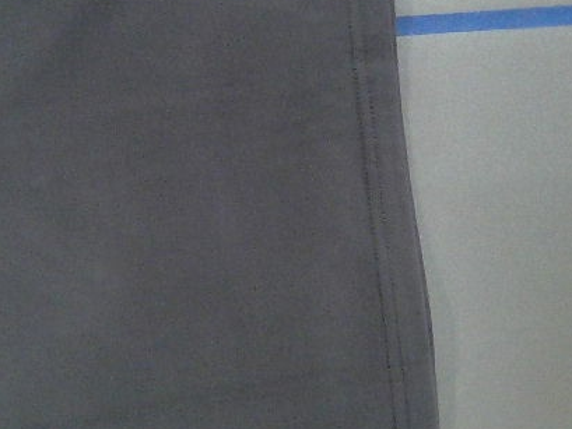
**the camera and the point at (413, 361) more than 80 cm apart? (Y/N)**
N.

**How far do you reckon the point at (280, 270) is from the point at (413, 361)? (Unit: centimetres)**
Straight line: 8.0 cm.

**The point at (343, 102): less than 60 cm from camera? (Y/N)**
Y.

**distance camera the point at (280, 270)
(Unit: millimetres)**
Depth: 334 mm.

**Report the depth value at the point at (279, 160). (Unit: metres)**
Around 0.336 m.

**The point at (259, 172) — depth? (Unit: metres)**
It's roughly 0.336 m from the lens.

